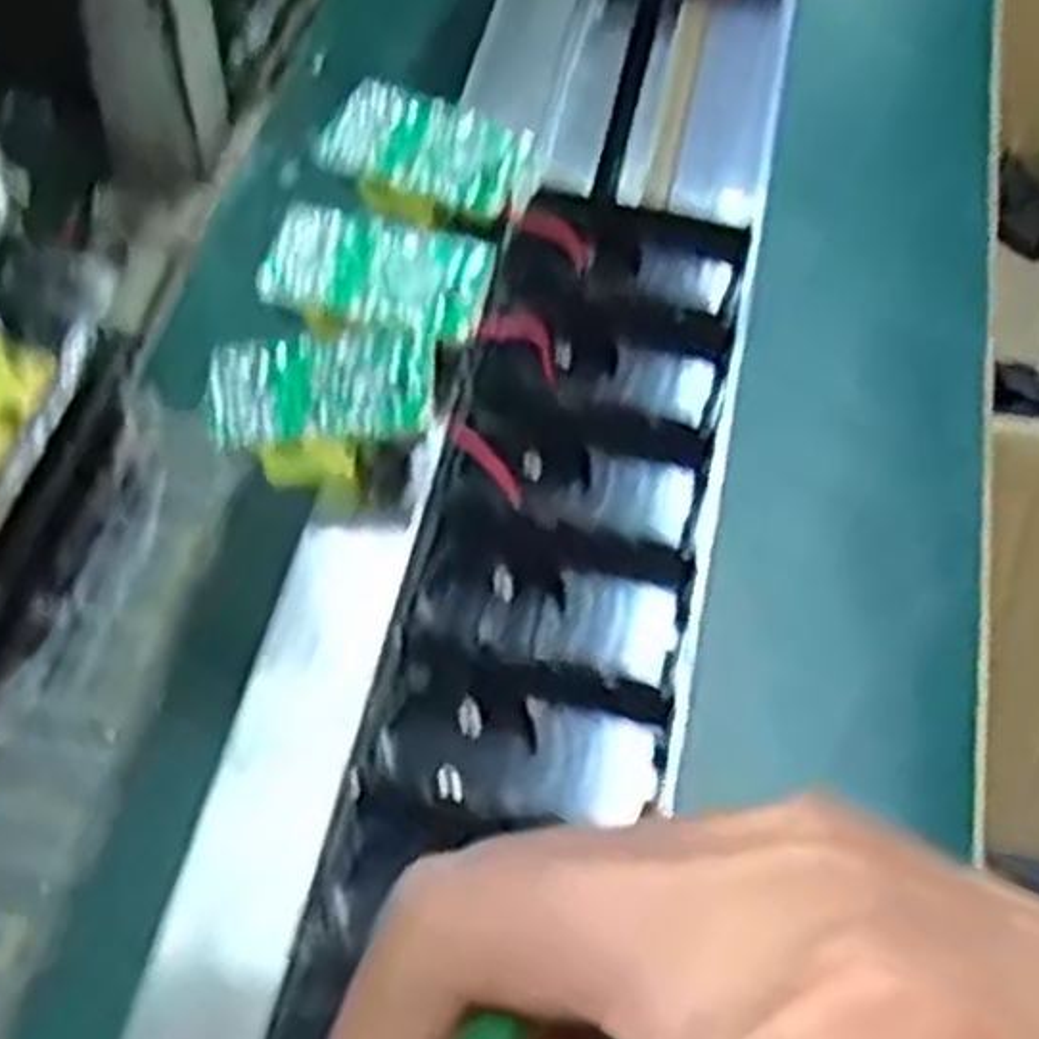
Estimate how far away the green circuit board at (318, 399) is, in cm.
41.1
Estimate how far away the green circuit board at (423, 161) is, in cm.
46.5
